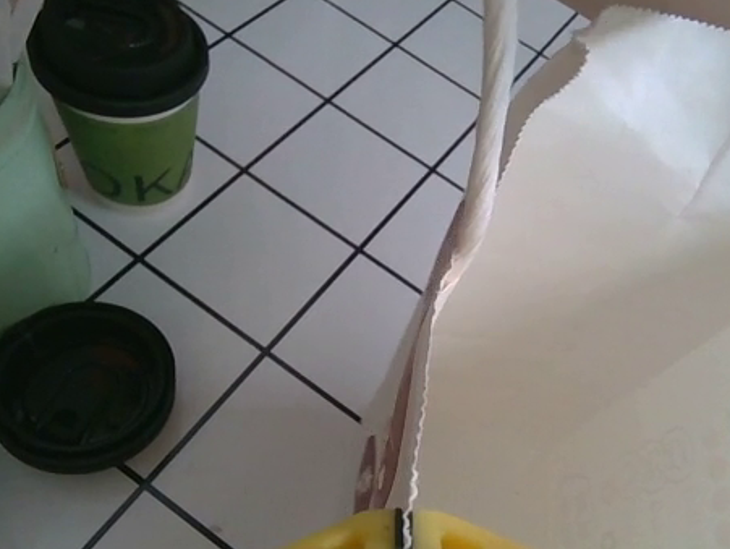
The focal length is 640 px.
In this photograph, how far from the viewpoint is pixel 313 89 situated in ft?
1.692

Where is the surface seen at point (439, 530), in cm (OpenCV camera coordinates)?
(1.0, 3.4, 8.2)

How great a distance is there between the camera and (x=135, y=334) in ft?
1.138

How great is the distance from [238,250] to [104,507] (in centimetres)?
17.4

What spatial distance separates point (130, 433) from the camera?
1.040ft

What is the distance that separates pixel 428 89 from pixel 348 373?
0.890ft

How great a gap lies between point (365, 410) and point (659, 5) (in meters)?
0.549

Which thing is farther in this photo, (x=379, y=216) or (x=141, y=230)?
(x=379, y=216)

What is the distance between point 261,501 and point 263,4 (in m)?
0.415

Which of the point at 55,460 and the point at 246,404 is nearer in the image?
the point at 55,460

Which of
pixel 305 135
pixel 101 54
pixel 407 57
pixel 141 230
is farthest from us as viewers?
pixel 407 57

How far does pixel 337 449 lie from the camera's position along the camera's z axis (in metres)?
0.362

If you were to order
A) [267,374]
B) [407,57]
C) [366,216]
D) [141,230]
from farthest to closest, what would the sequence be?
[407,57] > [366,216] > [141,230] > [267,374]

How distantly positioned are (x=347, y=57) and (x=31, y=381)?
0.354 metres

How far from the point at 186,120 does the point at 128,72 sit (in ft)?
0.152

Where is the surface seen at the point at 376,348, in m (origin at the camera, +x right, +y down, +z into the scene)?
(0.007, 0.047, 0.402)

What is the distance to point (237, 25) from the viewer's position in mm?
539

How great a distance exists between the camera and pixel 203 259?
16.26 inches

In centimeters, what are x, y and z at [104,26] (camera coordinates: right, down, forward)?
(-13.0, -12.4, 33.2)

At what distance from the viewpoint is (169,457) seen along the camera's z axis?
1.126ft

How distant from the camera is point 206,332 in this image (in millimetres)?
386

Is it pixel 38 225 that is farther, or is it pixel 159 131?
pixel 159 131

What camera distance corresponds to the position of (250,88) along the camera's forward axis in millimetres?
503
